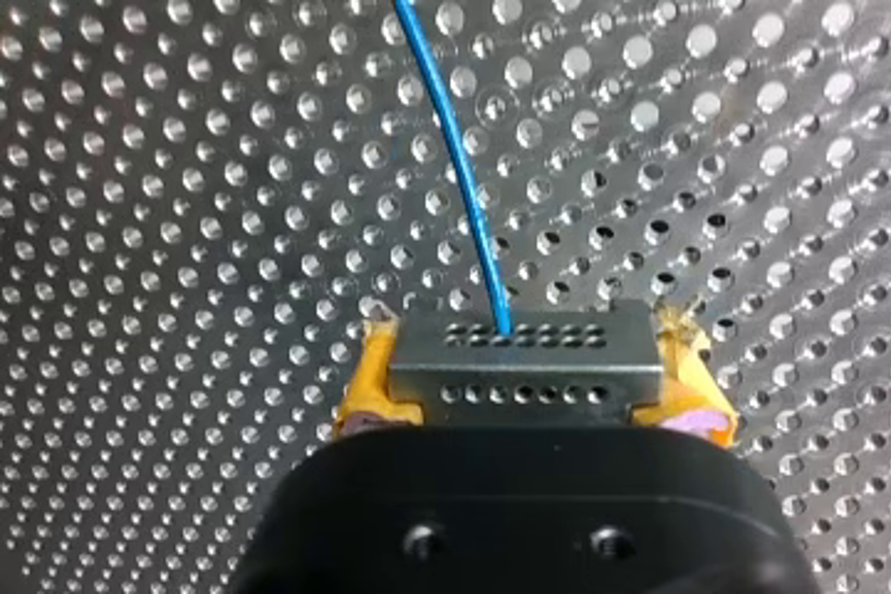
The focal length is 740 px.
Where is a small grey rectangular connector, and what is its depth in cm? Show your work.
Pixel: (563, 374)
Endpoints: (389, 376), (658, 361)
Span in pixels = sqrt((658 - 389)^2 + (376 - 361)^2) = 269 px
Actual span: about 4.3 cm
Depth = focal length * actual span / span in pixels = 740 * 4.3 / 269 = 11.8 cm
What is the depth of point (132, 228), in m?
0.32
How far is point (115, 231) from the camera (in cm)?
32.0
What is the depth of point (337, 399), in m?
0.33
